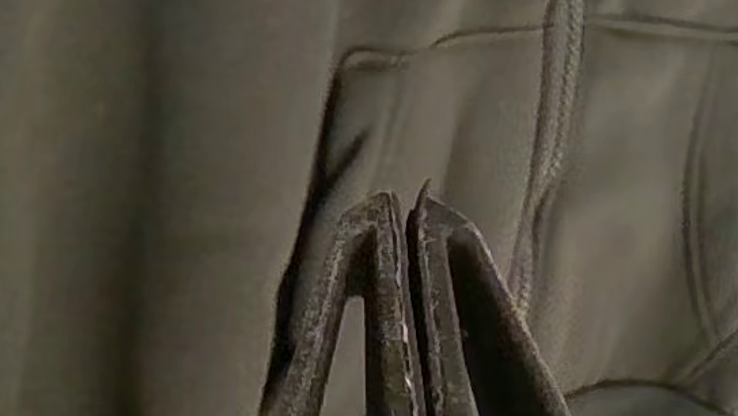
Q: Estimate how far from the lens the garment at <65, 95> is. Answer in a sentence.
A: The range from the camera to the garment at <65, 95> is 18.1 cm.
Q: Camera distance of point <155, 377>? Answer in a sentence.
A: Seen from the camera, point <155, 377> lies at a depth of 19.9 cm.
Q: i need the depth for point <341, 63>
Answer in a sentence.
A: Point <341, 63> is at a depth of 23.6 cm.
Q: Estimate depth: point <657, 163>. Answer in a sentence.
A: The depth of point <657, 163> is 35.5 cm.
Q: Find the distance between point <703, 86> and the camera. Answer in a sentence.
A: The camera's distance to point <703, 86> comes out to 35.4 cm.
